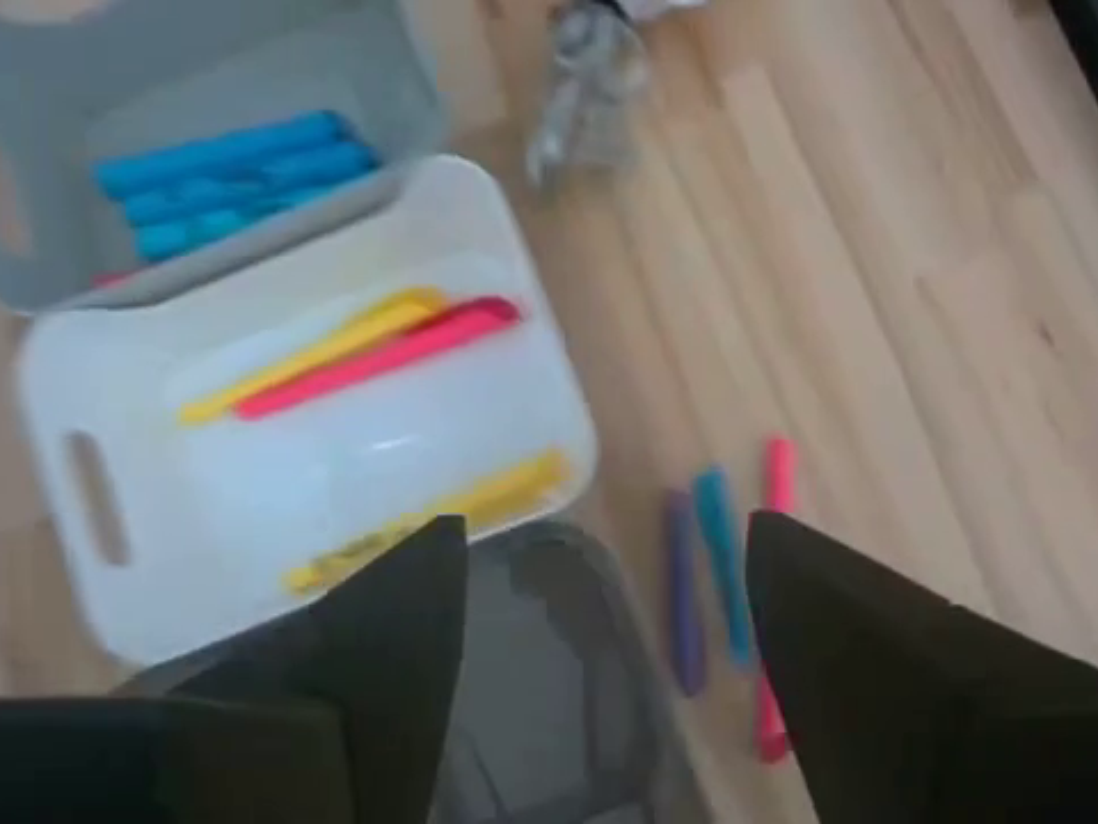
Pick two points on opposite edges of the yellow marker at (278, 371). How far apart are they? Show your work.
True span ≈ 13.7 cm
Opposite edges: (182, 420), (440, 291)
Span in pixels = √((440 − 182)² + (420 − 291)²) = 288 px
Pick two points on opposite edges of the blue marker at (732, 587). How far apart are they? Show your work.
True span ≈ 8.8 cm
Opposite edges: (706, 471), (750, 665)
Span in pixels = √((750 − 706)² + (665 − 471)²) = 199 px
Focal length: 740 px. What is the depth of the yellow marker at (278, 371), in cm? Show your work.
Depth = focal length × true span / span in pixels = 740 × 13.7 / 288 = 35.2 cm
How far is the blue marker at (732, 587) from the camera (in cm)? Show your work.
Depth = focal length × true span / span in pixels = 740 × 8.8 / 199 = 32.7 cm
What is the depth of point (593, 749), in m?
0.327
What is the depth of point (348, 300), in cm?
34.7
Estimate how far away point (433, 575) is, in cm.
8.2
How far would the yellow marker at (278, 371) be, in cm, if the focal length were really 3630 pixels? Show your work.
Depth = focal length × true span / span in pixels = 3630 × 13.7 / 288 = 172.7 cm
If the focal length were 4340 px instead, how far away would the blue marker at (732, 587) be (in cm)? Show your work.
Depth = focal length × true span / span in pixels = 4340 × 8.8 / 199 = 191.9 cm
